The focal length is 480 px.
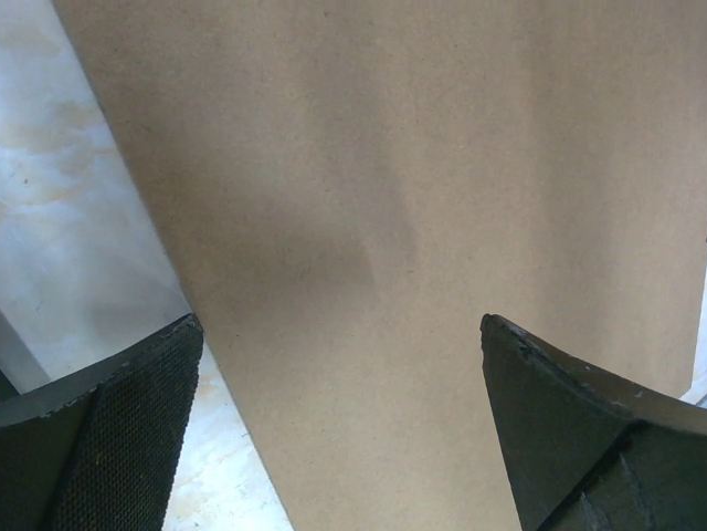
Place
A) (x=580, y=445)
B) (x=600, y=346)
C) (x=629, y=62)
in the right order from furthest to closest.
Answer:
(x=600, y=346) → (x=629, y=62) → (x=580, y=445)

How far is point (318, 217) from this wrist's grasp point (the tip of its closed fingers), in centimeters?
3.9

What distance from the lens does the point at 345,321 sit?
0.597ft

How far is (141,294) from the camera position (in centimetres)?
14.0

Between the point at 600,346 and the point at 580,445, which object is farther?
the point at 600,346

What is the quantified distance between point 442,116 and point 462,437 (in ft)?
0.518

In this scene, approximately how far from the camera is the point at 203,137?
13.6 cm

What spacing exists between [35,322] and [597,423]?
13.7cm

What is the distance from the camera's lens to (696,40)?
24.0cm

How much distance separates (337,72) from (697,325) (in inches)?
13.14

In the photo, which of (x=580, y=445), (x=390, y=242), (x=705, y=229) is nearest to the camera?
(x=580, y=445)

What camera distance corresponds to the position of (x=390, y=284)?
0.188 meters

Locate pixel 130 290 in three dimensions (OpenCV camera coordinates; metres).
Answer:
(-0.065, 0.007, 0.138)

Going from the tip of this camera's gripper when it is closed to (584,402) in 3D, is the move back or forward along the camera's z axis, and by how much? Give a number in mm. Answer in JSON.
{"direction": "back", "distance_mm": 64}

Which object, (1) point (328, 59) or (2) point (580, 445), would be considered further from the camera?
(1) point (328, 59)

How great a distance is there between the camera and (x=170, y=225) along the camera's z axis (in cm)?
13.8

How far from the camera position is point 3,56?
107 mm

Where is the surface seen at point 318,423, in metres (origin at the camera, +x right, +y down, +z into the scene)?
(-0.014, 0.063, 0.190)

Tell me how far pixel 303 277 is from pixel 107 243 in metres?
0.063

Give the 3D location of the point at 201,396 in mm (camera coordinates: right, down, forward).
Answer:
(-52, 44, 161)

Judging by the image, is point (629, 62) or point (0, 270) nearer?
point (0, 270)

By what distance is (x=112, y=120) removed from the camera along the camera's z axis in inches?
4.82

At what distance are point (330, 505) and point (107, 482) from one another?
5.55 inches

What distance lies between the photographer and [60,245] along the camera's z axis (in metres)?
0.125

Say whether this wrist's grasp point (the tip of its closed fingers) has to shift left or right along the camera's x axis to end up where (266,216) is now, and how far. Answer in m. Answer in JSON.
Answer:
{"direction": "left", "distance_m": 0.024}

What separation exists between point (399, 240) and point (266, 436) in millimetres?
90

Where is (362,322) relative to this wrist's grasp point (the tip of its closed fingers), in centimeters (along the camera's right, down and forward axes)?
(0.7, 0.3, 3.7)
